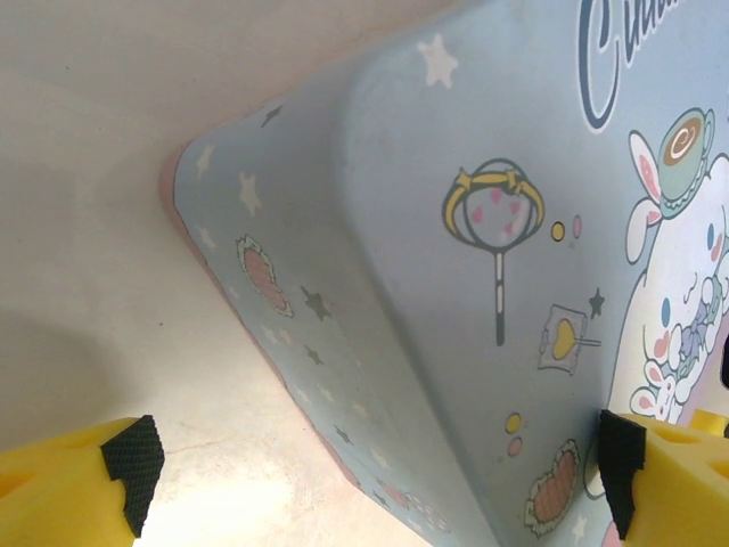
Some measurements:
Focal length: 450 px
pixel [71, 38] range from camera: 3.5 inches
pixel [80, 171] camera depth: 3.6 inches
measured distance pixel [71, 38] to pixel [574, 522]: 5.7 inches
